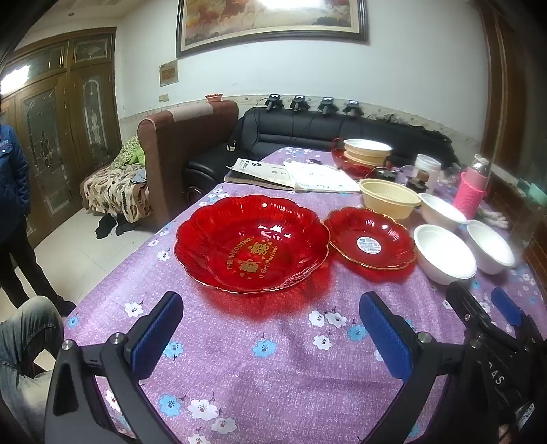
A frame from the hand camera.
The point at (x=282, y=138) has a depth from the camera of 5.0 ft.
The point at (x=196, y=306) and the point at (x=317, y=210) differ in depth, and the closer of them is the point at (x=196, y=306).
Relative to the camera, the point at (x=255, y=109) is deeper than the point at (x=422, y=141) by 1.2 ft.
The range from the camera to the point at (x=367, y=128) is 4.4 ft.
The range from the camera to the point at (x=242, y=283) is 0.8 ft.
